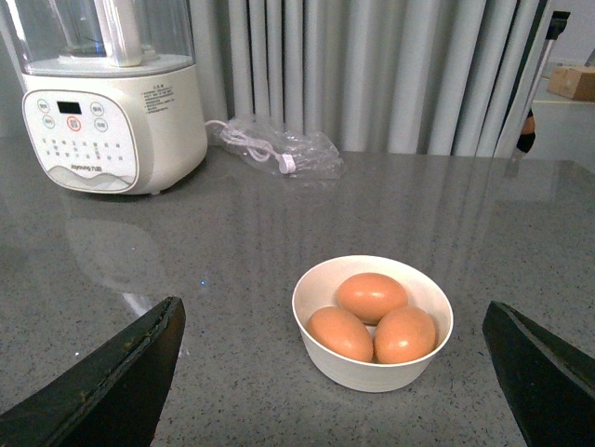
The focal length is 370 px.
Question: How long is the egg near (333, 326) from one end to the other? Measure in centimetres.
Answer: 5.0

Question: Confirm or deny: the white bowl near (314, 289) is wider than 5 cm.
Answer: yes

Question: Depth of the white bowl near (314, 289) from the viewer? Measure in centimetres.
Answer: 31.1

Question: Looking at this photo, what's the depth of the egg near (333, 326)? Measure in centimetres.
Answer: 26.4

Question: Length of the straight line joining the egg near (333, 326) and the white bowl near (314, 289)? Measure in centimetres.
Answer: 5.2

